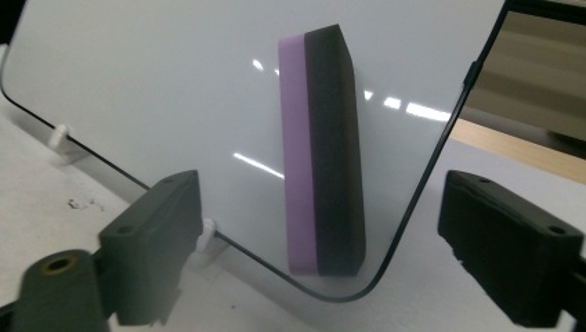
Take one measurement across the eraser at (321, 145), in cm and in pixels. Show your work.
Actual span ~ 10.5 cm
Edges: (316, 30), (327, 275)
Span in the image = sqrt((327 - 316)**2 + (275 - 30)**2) = 245 px
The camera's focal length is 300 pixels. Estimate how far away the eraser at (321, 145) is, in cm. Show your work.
Distance = focal length * actual span / span in the image = 300 * 10.5 / 245 = 12.9 cm
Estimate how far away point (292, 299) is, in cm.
19.2
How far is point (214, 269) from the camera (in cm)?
20.3
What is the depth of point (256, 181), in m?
0.18
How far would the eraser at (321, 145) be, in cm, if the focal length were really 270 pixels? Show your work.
Distance = focal length * actual span / span in the image = 270 * 10.5 / 245 = 11.6 cm
